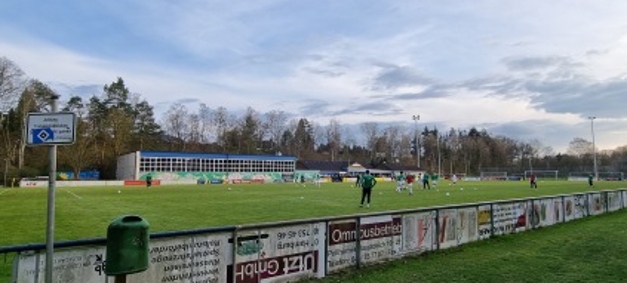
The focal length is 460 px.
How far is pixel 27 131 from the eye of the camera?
5.41 m

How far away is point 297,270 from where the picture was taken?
25.6 ft

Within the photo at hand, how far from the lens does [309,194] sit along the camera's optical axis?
33574mm

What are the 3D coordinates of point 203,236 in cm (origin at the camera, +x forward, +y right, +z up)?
(666, -158, -137)

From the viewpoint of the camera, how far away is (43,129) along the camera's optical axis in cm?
539

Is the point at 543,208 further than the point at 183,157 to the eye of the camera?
No

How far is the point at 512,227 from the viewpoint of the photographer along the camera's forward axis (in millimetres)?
13628

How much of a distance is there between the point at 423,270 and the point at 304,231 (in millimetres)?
2546

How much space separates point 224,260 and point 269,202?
19.3 metres

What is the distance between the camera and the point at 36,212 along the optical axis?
20433 mm

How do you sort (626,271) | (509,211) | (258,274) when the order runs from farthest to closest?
(509,211) → (626,271) → (258,274)

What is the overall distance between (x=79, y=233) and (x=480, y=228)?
11.4m

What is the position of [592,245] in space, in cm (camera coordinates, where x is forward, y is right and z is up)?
(1162, 713, -265)

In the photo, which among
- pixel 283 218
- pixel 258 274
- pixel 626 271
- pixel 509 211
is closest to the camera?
pixel 258 274

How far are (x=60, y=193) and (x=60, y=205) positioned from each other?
15.5 meters

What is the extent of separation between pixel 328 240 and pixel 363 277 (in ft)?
2.95

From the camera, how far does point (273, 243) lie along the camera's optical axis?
7469mm

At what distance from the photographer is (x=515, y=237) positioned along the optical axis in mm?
12877

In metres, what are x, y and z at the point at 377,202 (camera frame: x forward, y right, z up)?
(26.63, 3.72, -3.52)

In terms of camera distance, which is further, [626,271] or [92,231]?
[92,231]

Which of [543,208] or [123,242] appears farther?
[543,208]

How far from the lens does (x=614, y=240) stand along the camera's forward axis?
40.2 feet

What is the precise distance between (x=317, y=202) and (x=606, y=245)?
1613cm
